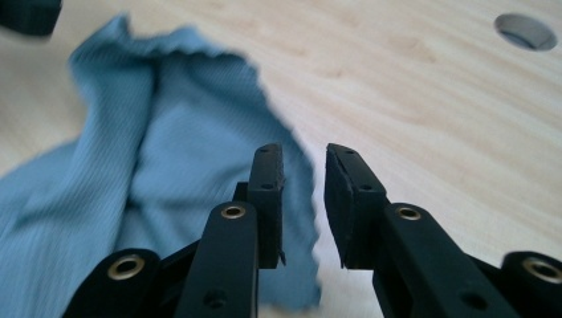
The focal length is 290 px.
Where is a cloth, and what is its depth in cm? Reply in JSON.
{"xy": [166, 131], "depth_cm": 15.9}
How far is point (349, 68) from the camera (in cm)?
20.8
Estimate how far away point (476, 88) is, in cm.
20.6
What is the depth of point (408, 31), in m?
0.23
